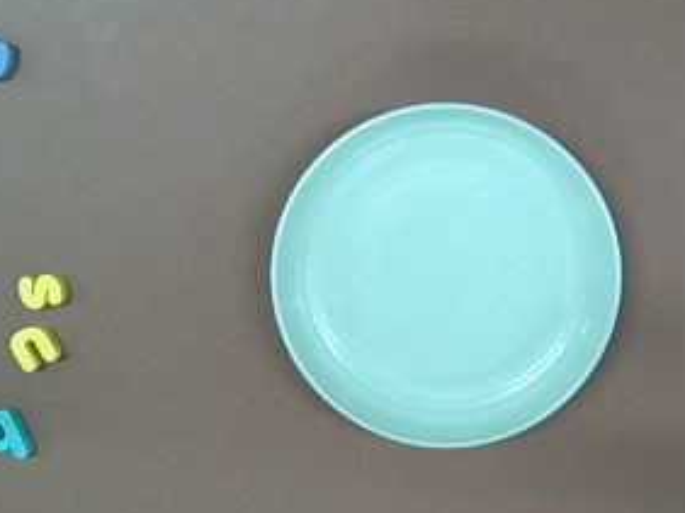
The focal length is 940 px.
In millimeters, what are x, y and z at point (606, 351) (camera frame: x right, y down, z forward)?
(159, 57, 550)

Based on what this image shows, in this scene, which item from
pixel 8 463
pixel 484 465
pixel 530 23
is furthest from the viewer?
pixel 8 463

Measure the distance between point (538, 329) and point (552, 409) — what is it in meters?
0.05

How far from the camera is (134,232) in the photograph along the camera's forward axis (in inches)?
22.76

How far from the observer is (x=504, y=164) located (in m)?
0.54

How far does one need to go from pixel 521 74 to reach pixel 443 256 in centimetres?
11.4

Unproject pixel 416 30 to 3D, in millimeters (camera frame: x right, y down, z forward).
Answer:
(43, -128, 541)

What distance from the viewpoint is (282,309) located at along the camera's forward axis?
55.2 centimetres

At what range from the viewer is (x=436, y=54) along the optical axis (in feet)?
1.78

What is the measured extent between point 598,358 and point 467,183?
0.13 metres

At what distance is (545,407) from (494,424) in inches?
1.27

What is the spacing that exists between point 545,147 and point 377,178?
0.322ft

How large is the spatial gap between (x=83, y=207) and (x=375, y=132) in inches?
7.02

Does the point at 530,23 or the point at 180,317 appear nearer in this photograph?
the point at 530,23

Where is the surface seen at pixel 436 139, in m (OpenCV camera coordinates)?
(0.054, -0.066, 0.539)

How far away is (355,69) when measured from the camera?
54.8 centimetres

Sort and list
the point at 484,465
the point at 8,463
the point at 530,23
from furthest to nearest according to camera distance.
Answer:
the point at 8,463 > the point at 484,465 > the point at 530,23

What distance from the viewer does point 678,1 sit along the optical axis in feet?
1.70

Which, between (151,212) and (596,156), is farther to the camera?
(151,212)

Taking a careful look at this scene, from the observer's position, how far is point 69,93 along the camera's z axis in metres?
0.57

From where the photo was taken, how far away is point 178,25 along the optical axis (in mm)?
559

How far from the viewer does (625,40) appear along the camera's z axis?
1.725 feet
